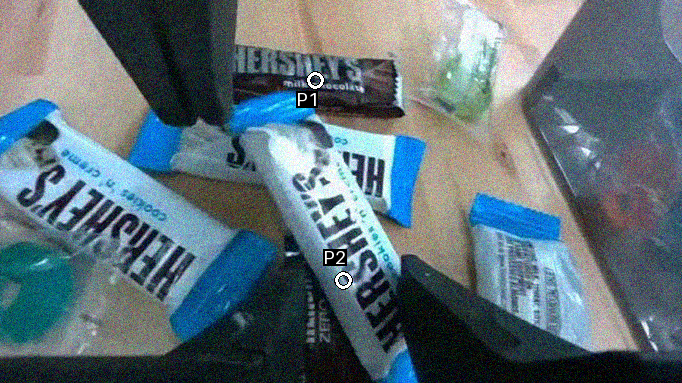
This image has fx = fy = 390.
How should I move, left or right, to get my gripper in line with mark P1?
Left.

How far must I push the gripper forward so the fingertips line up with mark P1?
~5.5 cm.

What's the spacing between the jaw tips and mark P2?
~1.2 cm.

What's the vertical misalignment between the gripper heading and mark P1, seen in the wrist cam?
Up 5.0 cm.

